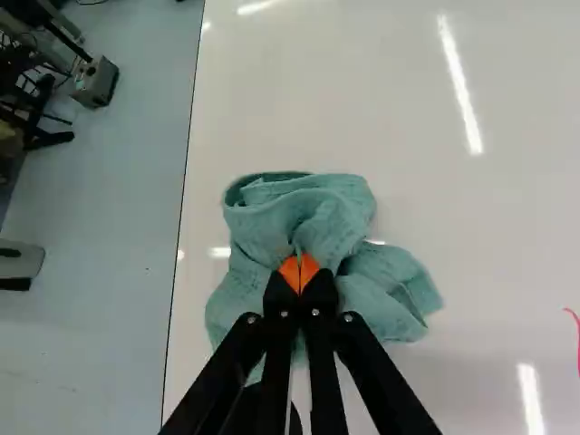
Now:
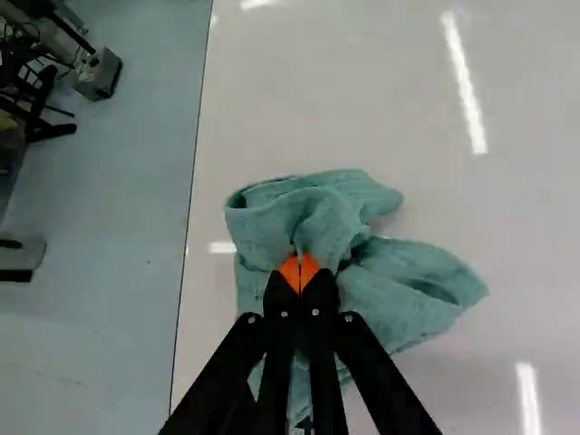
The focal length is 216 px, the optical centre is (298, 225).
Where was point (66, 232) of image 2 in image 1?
[64, 240]
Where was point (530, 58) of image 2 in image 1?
[526, 60]
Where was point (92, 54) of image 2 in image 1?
[89, 63]
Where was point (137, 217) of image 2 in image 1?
[135, 224]
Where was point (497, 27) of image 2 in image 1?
[491, 29]
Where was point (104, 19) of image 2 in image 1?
[101, 27]
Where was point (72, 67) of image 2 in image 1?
[70, 76]
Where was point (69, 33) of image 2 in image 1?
[66, 43]
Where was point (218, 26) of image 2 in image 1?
[210, 34]
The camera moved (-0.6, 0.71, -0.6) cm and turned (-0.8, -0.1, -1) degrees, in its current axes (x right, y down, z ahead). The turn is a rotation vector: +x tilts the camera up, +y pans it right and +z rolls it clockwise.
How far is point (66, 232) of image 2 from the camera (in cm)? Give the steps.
Same point in image 1: (64, 240)
Lens distortion: too large to triangulate
Estimated depth: about 137.1 cm
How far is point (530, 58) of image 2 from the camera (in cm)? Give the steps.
Same point in image 1: (526, 60)
Lens distortion: too large to triangulate
Estimated depth: about 20.5 cm
